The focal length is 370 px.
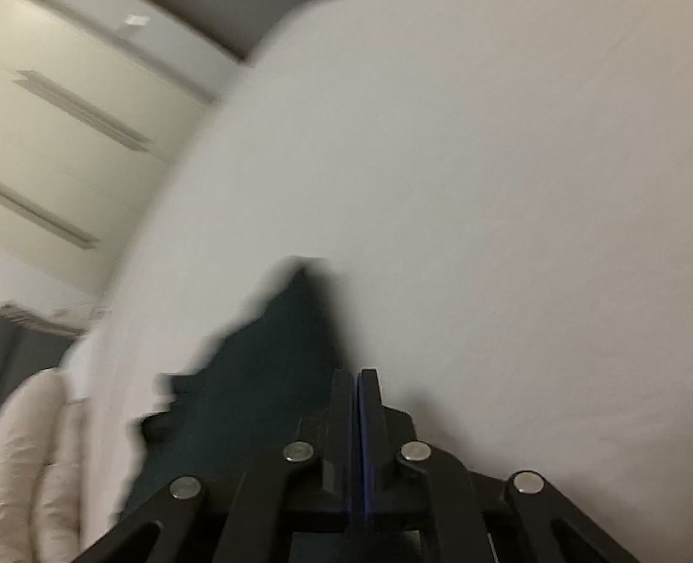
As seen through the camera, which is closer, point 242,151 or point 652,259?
point 652,259

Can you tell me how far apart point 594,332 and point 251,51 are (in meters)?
3.121

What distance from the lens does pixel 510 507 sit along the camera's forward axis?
0.202ft

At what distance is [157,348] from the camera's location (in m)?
0.464

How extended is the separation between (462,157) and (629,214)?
9.1 centimetres

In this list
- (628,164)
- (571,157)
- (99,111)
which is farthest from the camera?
(99,111)

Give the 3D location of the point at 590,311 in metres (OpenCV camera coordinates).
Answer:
(0.078, 0.010, 0.098)

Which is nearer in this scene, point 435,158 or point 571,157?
point 571,157

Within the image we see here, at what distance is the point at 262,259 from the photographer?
11.79 inches

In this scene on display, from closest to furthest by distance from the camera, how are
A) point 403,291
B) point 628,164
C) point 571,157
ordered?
point 628,164 → point 571,157 → point 403,291

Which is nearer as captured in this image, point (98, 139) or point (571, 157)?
point (571, 157)

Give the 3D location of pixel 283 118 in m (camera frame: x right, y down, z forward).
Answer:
(-0.083, -0.212, 0.443)

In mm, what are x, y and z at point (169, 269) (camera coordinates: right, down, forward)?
(-310, -21, 591)

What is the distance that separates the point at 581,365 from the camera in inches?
3.71

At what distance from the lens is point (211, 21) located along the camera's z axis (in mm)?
2203

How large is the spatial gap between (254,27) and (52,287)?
2.469 metres

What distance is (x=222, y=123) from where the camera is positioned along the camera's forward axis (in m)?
0.830

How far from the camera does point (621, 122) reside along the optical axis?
4.19 inches

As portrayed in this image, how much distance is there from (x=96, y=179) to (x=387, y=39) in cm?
224.6

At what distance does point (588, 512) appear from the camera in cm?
7.2

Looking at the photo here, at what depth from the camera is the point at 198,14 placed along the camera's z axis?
2.128 m

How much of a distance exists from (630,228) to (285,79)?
0.590 metres

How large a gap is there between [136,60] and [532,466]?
7.662 ft
